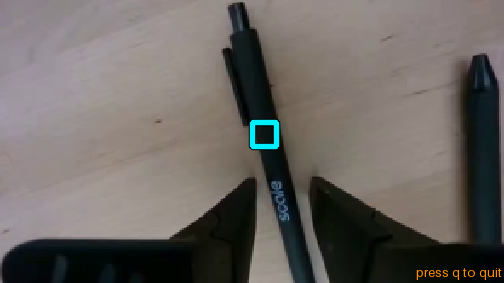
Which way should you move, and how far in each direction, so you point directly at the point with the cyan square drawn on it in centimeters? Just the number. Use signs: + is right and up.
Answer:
[-0.6, 2.6]
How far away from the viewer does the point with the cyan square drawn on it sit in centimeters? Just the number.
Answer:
9.6
